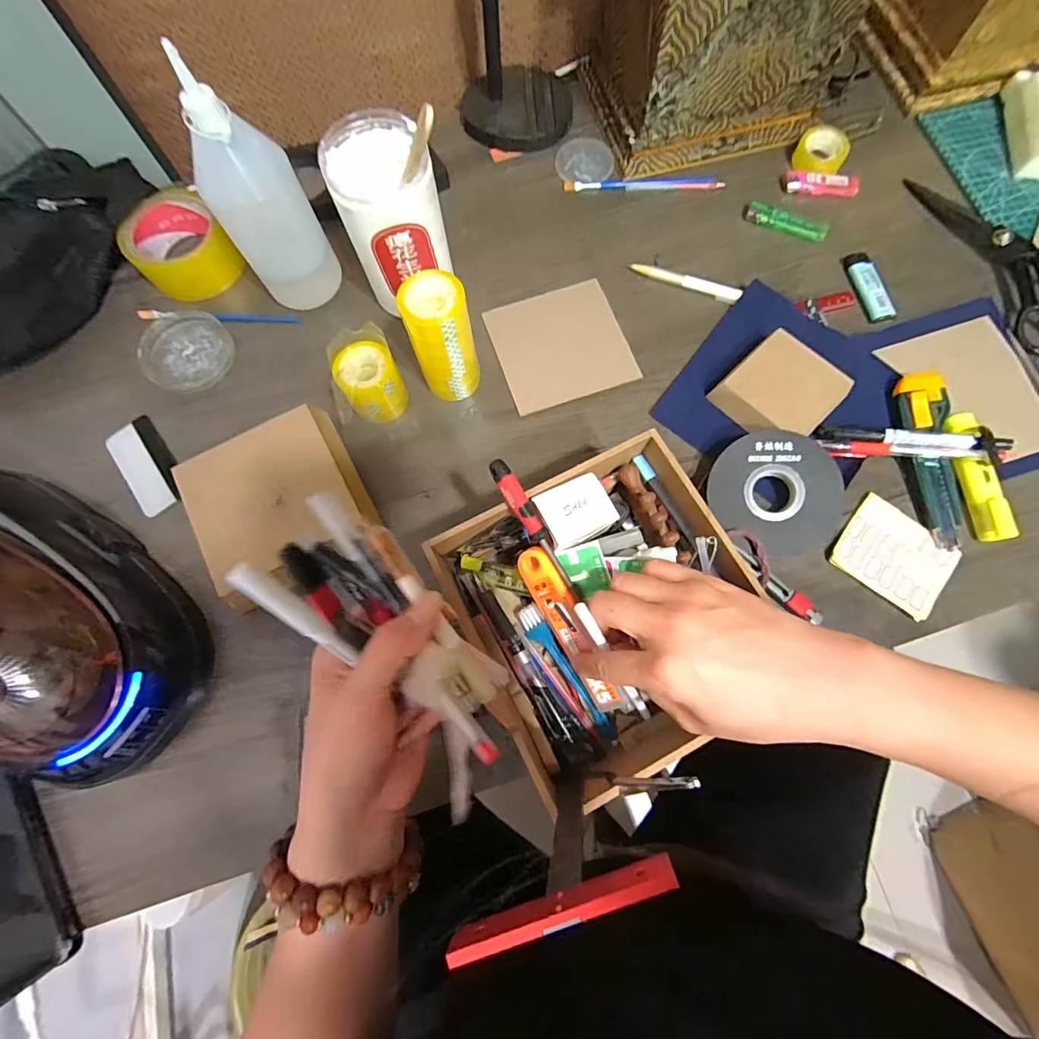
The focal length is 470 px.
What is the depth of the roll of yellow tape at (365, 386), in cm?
42.2
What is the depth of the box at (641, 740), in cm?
32.6
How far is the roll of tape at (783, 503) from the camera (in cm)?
40.1
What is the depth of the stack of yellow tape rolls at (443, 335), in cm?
40.3
